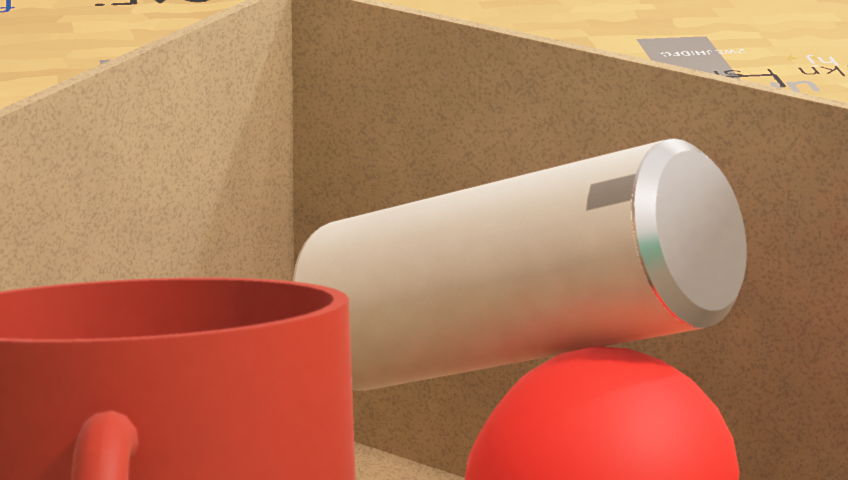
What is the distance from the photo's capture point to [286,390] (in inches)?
17.84

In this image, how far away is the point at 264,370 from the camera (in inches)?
17.66

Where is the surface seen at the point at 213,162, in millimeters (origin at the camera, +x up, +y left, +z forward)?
(26, 70, 773)

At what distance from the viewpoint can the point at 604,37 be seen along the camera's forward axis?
1.257 metres

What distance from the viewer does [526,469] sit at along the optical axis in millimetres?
629

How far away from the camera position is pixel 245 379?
0.446 meters

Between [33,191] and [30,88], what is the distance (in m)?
0.489

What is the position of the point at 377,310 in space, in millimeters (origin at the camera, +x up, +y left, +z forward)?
(-21, 14, 685)

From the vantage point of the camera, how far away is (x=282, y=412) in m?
0.453

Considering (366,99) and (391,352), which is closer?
(391,352)

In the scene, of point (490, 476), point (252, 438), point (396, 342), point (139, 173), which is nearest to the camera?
point (252, 438)

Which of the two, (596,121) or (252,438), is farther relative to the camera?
(596,121)

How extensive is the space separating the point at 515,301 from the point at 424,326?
0.034 metres

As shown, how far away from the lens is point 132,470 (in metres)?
0.440

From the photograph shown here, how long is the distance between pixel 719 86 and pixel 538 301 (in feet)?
0.347

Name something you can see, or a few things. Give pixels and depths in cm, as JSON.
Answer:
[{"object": "can", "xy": [535, 265], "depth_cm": 64.8}]

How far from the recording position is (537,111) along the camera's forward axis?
75.2 cm

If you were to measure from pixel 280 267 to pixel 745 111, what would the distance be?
19.3cm
